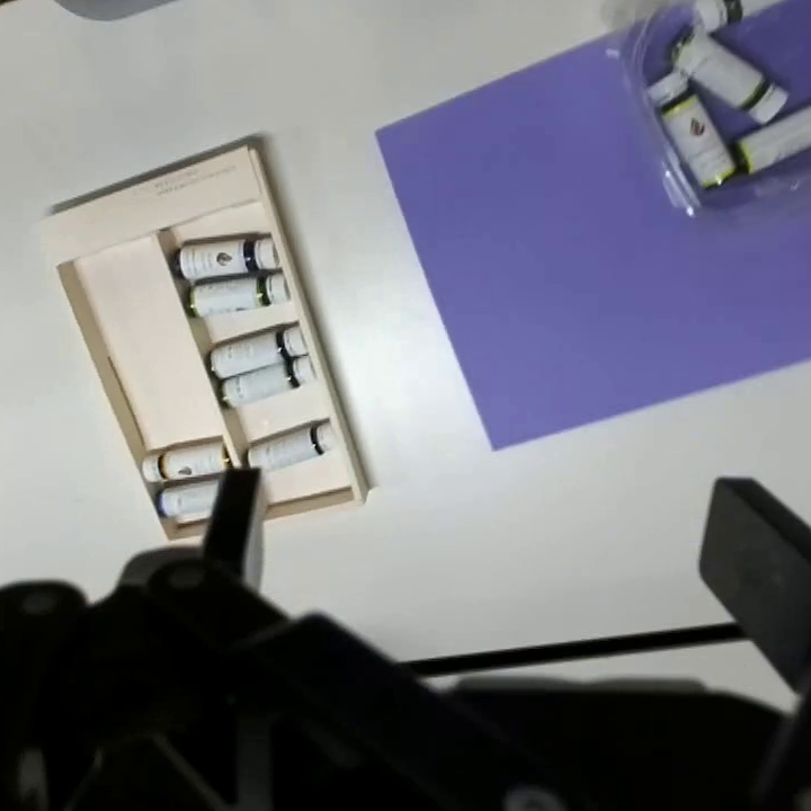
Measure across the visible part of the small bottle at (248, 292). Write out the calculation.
Actual size: about 7.8 cm
Edges: (188, 301), (288, 287)
Size in pixels = sqrt((288 - 188)^2 + (301 - 287)^2) = 101 px
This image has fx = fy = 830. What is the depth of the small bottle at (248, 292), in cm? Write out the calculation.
Distance from the camera = focal length * actual size / size in pixels = 830 * 7.8 / 101 = 64.1 cm
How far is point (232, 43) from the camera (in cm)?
58.9
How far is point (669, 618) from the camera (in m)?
0.67
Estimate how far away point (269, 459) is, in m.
0.66
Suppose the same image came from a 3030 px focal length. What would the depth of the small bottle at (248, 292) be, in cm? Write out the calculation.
Distance from the camera = focal length * actual size / size in pixels = 3030 * 7.8 / 101 = 234.0 cm
